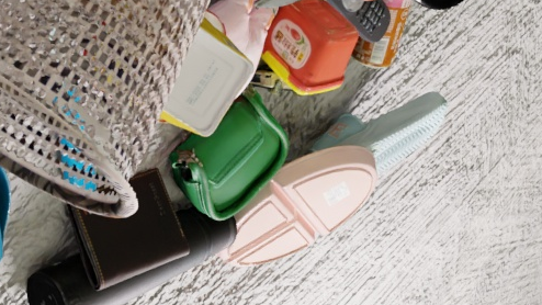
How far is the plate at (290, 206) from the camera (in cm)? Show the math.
Edge pixels: (221, 255), (375, 159)
Physical span: about 21.9 cm
Span in pixels = sqrt((375 - 221)^2 + (255 - 159)^2) = 181 px
Focal length: about 1010 px
Depth = focal length * physical span / span in pixels = 1010 * 21.9 / 181 = 122.2 cm
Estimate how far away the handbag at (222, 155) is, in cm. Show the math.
Edge pixels: (186, 198), (280, 124)
Physical span: about 12.9 cm
Span in pixels = sqrt((280 - 186)^2 + (198 - 124)^2) = 120 px
Depth = focal length * physical span / span in pixels = 1010 * 12.9 / 120 = 108.6 cm
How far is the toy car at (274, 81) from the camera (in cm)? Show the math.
Edge pixels: (260, 64), (295, 94)
Physical span: about 5.2 cm
Span in pixels = sqrt((295 - 260)^2 + (94 - 64)^2) = 46 px
Depth = focal length * physical span / span in pixels = 1010 * 5.2 / 46 = 114.2 cm
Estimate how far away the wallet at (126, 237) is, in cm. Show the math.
Edge pixels: (81, 250), (176, 211)
Physical span: about 10.3 cm
Span in pixels = sqrt((176 - 81)^2 + (250 - 211)^2) = 103 px
Depth = focal length * physical span / span in pixels = 1010 * 10.3 / 103 = 101.0 cm
